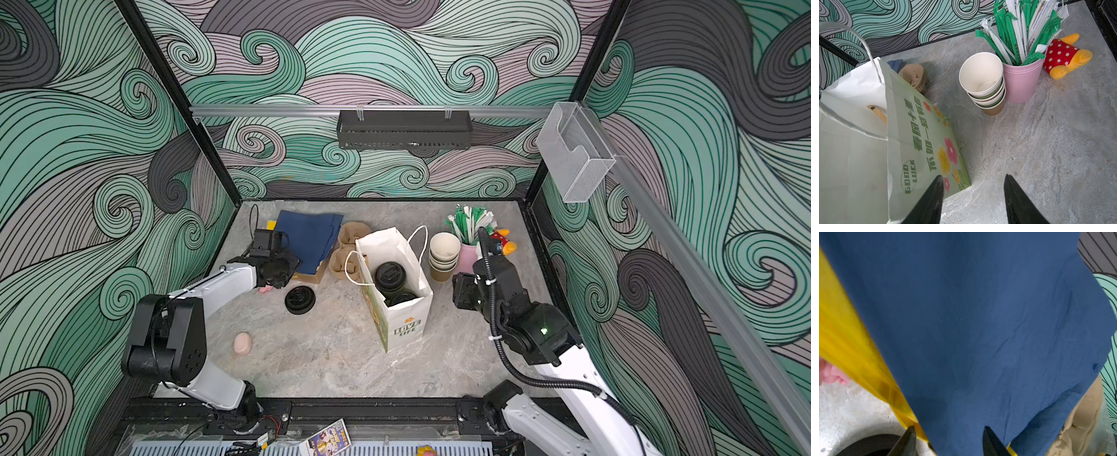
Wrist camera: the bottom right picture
**Question:** Tell me if the surface at (990, 254) is beyond 6.2 centimeters from the camera. (yes/no)
**Answer:** yes

**Question:** What's the difference between how far the surface at (1047, 295) is and how far the surface at (956, 369) is from the camera? I need it in centimetres.
**Answer:** 5.2

**Question:** Determine whether the blue cloth at (968, 317) is positioned at a distance of less than 20 centimeters from the camera. (yes/no)
**Answer:** yes

**Question:** Compared with the surface at (887, 240), is the surface at (1032, 337) closer to the camera? (yes/no)
**Answer:** no

**Question:** Estimate the distance from the camera to the surface at (1080, 383). I need it in centimetres.
**Answer:** 18.0

**Question:** What's the z-distance of the surface at (990, 267) from the camera? I need it in centimetres.
**Answer:** 11.2

**Question:** Find the distance between the surface at (887, 240) and the blue cloth at (968, 317). I need it in centimetres.
**Answer:** 6.5

